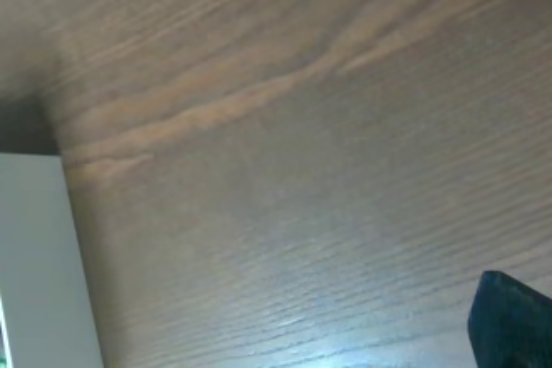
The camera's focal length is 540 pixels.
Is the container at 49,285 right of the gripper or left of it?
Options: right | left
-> left
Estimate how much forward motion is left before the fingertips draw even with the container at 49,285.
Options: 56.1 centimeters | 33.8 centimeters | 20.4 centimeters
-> 20.4 centimeters
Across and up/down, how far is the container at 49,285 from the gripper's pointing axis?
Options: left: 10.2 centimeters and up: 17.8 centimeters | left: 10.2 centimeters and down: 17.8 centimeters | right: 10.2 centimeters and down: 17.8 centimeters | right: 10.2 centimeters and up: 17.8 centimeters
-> left: 10.2 centimeters and down: 17.8 centimeters
